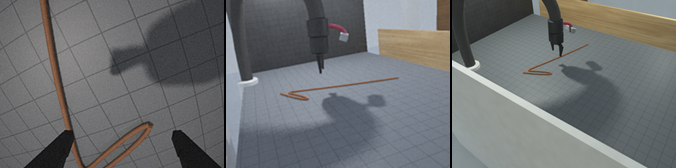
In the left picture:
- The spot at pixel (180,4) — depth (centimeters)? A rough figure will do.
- It's about 16 cm away.
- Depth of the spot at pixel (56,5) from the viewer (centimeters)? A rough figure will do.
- It's 16 cm away.
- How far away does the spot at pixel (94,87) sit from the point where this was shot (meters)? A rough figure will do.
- It's about 0.19 m away.
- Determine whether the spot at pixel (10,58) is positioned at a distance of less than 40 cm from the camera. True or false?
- True
